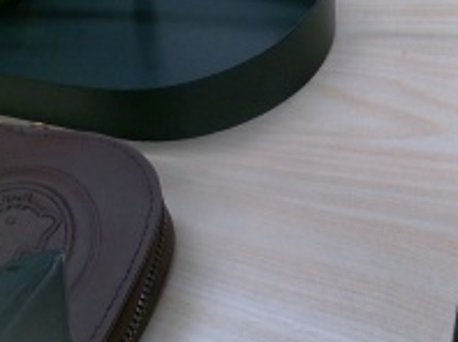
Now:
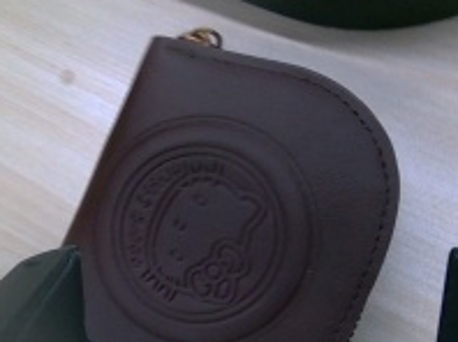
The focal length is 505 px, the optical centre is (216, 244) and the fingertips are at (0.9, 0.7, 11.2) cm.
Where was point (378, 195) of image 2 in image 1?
[145, 210]
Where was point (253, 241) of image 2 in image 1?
[47, 245]
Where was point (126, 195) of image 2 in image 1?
out of view
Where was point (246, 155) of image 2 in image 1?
[50, 187]
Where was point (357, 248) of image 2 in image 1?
[128, 243]
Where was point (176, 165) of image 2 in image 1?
out of view
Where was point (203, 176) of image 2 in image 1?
[15, 204]
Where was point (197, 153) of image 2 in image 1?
[13, 188]
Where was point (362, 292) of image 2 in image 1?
[133, 271]
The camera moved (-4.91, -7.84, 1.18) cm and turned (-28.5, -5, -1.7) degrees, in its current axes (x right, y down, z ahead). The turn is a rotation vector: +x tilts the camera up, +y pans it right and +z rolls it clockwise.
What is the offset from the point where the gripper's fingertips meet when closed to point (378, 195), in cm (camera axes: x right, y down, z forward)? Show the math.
Match in image 1: (145, 210)
Lens distortion: small
Corrected for the turn = (145, 210) rotated by (28.5, 5, 1.7) degrees = (187, -76)
Shift in y = -76 − 195 = -271 px
Pixels from centre = -76 − 244 = -320 px
Depth = (focal length × move down − pixels from centre × move ahead) ÷ shift = (505 × (-7.84) − (-320) × 1.18) ÷ (-271) = (-3959.2 − (-377.6)) ÷ (-271) = -3581.6 ÷ (-271) = 13.2 cm
Right of the camera = (x − centre x) × depth ÷ focal length = (378 − 216) × 13.2 ÷ 505 = 4.2 cm
Down from the camera = (y − centre y) × depth ÷ focal length = (195 − 244) × 13.2 ÷ 505 = -1.3 cm
Offset = (right, down, depth) − fingertips = (4.2, -1.3, 13.2) − (0.9, 0.7, 11.2) = (3.3, -2.0, 2.0) cm
Is that point where the fingertips would close? no
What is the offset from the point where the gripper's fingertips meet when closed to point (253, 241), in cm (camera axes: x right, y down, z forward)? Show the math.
Match in image 1: (47, 245)
Lens distortion: small
Corrected for the turn = (47, 245) rotated by (28.5, 5, 1.7) degrees = (80, -30)
Shift in y = -30 − 241 = -271 px
Pixels from centre = -30 − 244 = -274 px
Depth = (focal length × move down − pixels from centre × move ahead) ÷ shift = (505 × (-7.84) − (-274) × 1.18) ÷ (-271) = (-3959.2 − (-323.32)) ÷ (-271) = -3635.88 ÷ (-271) = 13.4 cm
Right of the camera = (x − centre x) × depth ÷ focal length = (253 − 216) × 13.4 ÷ 505 = 1.0 cm
Down from the camera = (y − centre y) × depth ÷ focal length = (241 − 244) × 13.4 ÷ 505 = -0.1 cm
Offset = (right, down, depth) − fingertips = (1.0, -0.1, 13.4) − (0.9, 0.7, 11.2) = (0.1, -0.8, 2.2) cm
Is that point where the fingertips would close? no
